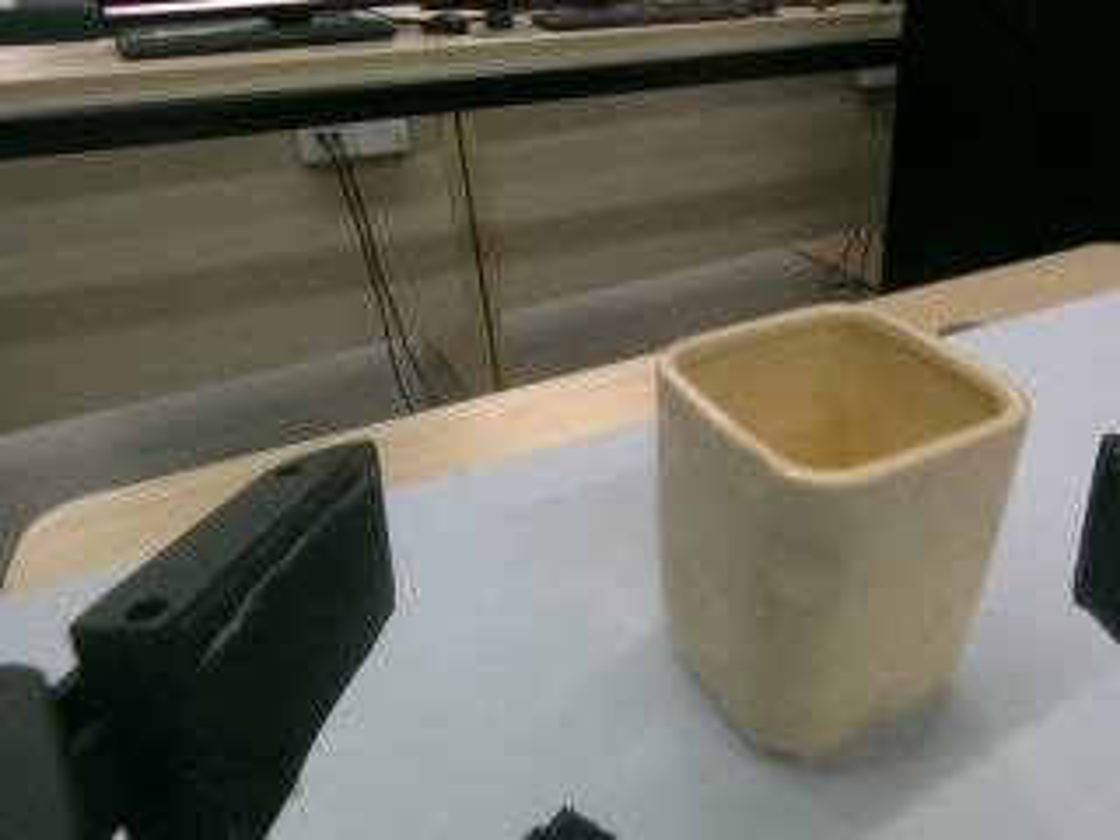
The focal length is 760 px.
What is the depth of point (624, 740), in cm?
23.7
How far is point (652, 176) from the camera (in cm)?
154.4
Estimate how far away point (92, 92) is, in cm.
91.1
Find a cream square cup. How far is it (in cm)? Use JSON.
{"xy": [841, 432], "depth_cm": 26.4}
